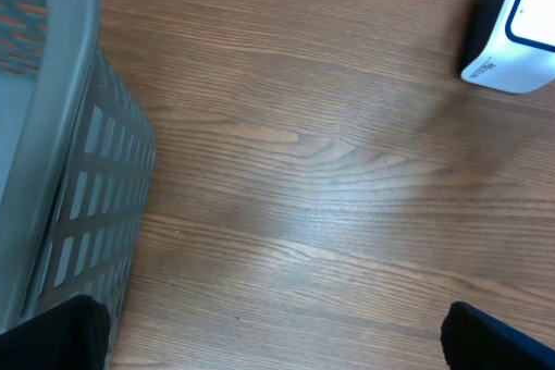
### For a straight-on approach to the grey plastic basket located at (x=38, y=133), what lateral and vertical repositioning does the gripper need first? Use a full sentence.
For the TCP to aim directly at the grey plastic basket, the required in-plane correction is 7.6 cm left and 3.9 cm up.

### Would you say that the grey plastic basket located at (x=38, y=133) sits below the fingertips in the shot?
No.

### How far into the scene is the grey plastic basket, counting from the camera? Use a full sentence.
The depth at the grey plastic basket is 11.5 cm.

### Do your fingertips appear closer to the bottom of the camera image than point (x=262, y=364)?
No.

